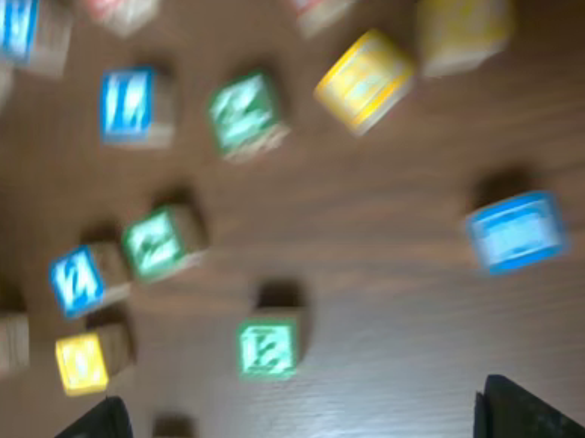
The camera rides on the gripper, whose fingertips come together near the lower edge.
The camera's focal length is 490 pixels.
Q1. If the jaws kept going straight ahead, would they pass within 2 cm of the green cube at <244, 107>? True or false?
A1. false

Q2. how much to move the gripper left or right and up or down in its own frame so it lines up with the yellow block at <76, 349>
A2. 12.7 cm to the left and 10.2 cm down

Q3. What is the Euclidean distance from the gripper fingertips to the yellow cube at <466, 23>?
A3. 20.6 cm

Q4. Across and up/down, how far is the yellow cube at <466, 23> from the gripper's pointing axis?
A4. 7.9 cm to the right and 7.2 cm up

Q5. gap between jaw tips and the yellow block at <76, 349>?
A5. 23.0 cm

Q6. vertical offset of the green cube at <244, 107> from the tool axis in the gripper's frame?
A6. 3.2 cm up

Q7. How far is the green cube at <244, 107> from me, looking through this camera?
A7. 25.2 cm

